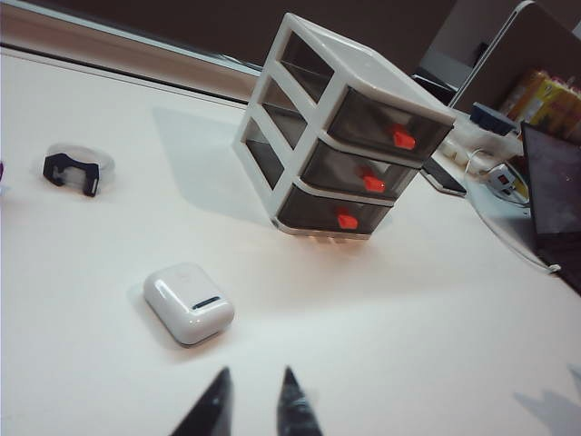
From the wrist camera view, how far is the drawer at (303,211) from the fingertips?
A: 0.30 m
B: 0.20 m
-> A: 0.30 m
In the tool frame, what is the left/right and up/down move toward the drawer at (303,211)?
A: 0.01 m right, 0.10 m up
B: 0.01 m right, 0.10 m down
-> B: 0.01 m right, 0.10 m down
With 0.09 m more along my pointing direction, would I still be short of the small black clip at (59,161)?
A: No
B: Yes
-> B: Yes
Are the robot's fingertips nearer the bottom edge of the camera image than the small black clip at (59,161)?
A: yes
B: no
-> A: yes
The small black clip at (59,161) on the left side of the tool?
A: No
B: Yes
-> B: Yes
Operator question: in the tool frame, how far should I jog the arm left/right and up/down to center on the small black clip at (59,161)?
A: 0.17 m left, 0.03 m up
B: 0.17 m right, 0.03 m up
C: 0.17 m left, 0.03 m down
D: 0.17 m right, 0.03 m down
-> C: 0.17 m left, 0.03 m down
